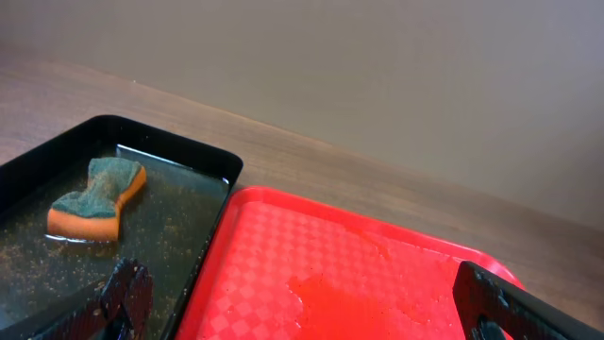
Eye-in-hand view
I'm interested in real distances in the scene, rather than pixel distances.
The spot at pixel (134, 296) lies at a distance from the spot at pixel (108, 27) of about 0.608 m.
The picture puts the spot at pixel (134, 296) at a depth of 0.086 m.
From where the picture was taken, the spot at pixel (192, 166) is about 0.397 m away.
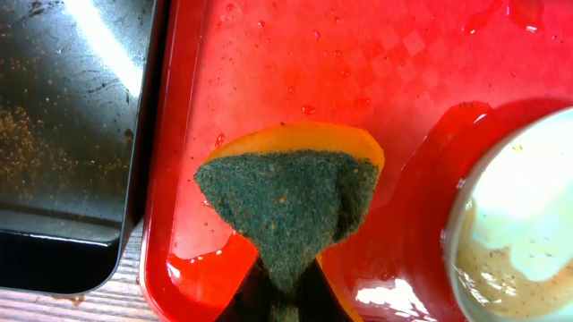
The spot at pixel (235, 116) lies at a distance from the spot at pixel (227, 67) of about 0.029 m.
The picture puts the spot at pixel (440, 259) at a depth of 0.216 m.
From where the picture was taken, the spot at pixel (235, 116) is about 0.176 m away.
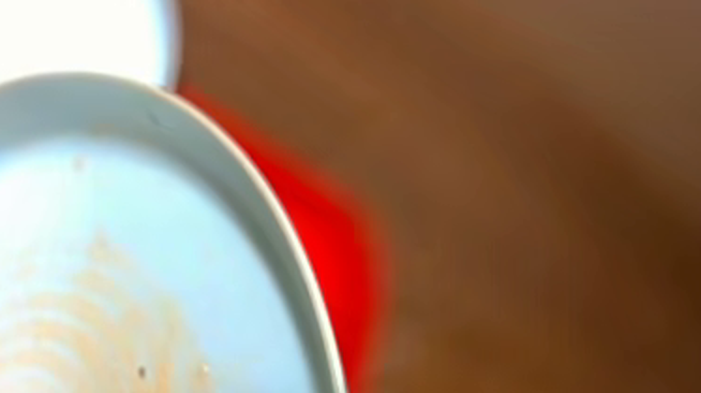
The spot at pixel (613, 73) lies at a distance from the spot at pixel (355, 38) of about 0.272 m.
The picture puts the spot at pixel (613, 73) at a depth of 0.539 m.
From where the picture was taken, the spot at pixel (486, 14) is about 0.499 m away.
